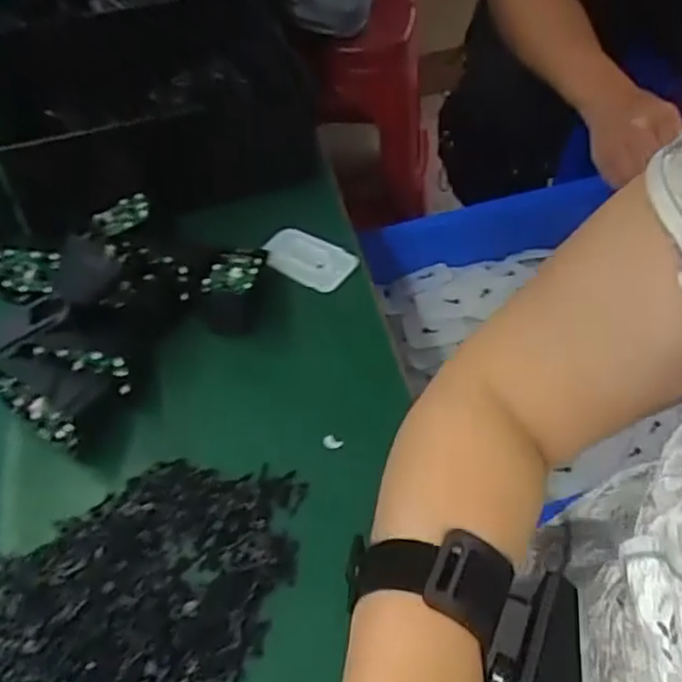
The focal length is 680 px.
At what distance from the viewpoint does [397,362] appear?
0.45 m

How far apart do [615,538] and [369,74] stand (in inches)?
40.43

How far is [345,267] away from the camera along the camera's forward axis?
0.50 metres

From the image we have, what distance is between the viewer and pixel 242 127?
640 mm

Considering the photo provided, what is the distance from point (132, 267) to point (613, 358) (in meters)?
0.32

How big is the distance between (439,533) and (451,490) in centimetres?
2.0

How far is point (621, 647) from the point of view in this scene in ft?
1.06

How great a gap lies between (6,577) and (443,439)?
0.23m

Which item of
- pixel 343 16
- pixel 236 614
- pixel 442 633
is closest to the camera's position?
pixel 442 633

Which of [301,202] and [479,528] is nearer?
[479,528]

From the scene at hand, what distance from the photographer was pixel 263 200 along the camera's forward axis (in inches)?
20.91

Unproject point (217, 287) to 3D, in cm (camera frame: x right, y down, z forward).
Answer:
(-8.2, -3.6, 44.7)

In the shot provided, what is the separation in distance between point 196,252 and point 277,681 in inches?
10.83

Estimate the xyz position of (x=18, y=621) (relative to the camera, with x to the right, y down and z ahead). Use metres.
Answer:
(-0.158, 0.138, 0.332)

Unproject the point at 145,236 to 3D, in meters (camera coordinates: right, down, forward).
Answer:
(-0.135, -0.073, 0.468)

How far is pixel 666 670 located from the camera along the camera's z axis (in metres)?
0.21

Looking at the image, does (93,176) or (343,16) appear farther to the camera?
(343,16)

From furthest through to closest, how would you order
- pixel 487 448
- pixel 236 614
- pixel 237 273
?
pixel 237 273, pixel 236 614, pixel 487 448

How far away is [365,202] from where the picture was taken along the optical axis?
5.527ft

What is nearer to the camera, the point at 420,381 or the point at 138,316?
the point at 138,316

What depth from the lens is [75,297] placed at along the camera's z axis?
41.6 centimetres

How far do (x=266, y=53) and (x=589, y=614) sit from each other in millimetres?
511

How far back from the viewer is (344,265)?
500mm
